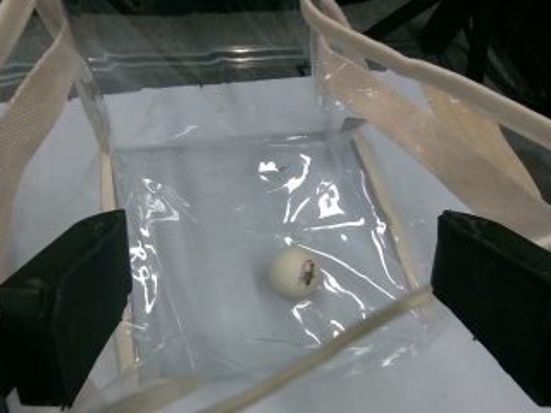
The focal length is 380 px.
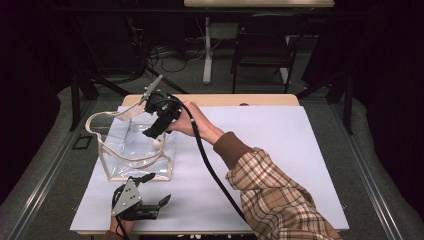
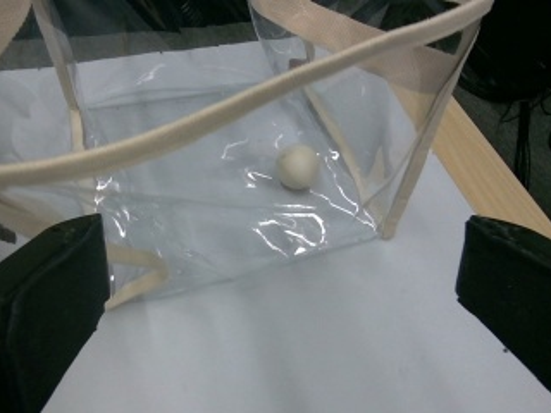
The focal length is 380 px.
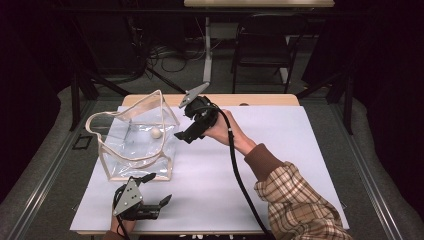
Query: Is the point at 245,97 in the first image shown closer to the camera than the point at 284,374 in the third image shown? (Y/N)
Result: N.
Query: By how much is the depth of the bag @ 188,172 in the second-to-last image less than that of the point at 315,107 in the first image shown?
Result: 5.4 cm.
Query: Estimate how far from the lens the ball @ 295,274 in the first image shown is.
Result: About 31.1 cm.
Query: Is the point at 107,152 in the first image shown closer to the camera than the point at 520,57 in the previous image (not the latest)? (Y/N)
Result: Y.
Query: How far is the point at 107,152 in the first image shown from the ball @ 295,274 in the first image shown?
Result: About 19.5 cm.
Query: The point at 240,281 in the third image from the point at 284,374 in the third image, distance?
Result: About 7.5 cm.
